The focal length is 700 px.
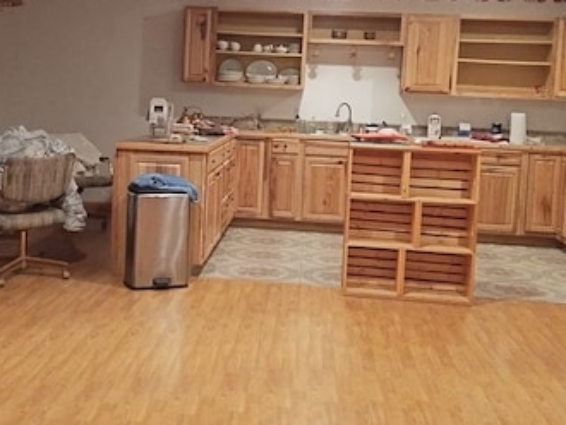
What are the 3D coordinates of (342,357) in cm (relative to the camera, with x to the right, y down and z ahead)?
(29, 72, 365)

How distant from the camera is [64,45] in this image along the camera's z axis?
6.95 metres

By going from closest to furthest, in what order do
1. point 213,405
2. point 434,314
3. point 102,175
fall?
point 213,405 → point 434,314 → point 102,175

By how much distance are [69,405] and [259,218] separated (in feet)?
13.1

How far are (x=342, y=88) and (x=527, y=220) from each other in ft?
7.04

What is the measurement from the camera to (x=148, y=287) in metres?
4.60

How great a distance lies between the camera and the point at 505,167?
6543 millimetres

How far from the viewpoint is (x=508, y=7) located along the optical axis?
22.3 feet

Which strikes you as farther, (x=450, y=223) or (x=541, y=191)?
(x=541, y=191)

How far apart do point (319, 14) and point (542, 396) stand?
4.59m

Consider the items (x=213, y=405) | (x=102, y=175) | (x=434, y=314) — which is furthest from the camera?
(x=102, y=175)

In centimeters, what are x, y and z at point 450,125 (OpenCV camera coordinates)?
(168, -89, 713)

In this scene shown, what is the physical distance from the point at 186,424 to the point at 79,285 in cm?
206

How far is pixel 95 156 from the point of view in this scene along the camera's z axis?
6.13 metres

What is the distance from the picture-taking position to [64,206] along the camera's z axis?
4718 millimetres

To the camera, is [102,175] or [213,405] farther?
[102,175]

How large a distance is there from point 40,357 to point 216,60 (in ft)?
13.9

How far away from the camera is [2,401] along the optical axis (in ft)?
9.51

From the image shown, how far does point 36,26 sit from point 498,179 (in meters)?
4.81

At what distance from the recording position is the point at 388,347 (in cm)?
385

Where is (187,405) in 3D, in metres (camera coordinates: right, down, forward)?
(-0.41, 0.80, 3.00)

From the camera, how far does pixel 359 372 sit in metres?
3.47

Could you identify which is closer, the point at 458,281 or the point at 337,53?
the point at 458,281
